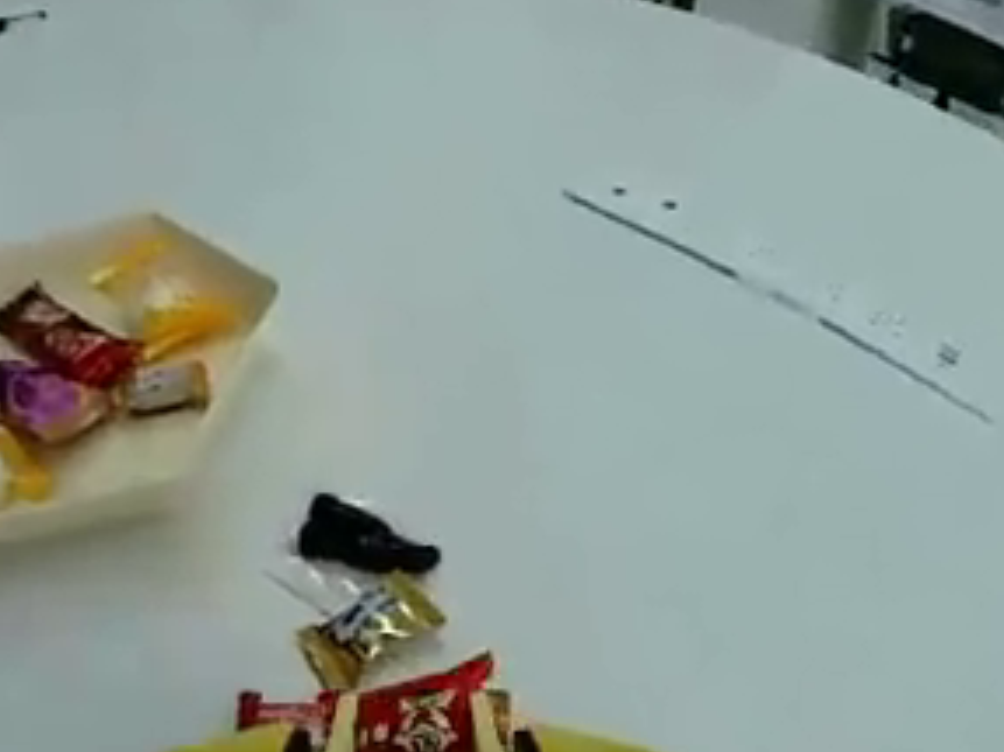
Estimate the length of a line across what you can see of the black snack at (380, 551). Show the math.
Real size ≈ 4.8 cm
Opposite edges: (306, 521), (429, 572)
Size in pixels = √((429 − 306)² + (572 − 521)²) = 133 px
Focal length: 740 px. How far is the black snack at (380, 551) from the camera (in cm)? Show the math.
Distance = focal length × real size / size in pixels = 740 × 4.8 / 133 = 26.7 cm
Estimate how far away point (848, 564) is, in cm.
25.2
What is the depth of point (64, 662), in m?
0.226
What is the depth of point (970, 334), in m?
0.361
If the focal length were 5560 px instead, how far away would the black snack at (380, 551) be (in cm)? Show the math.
Distance = focal length × real size / size in pixels = 5560 × 4.8 / 133 = 200.7 cm
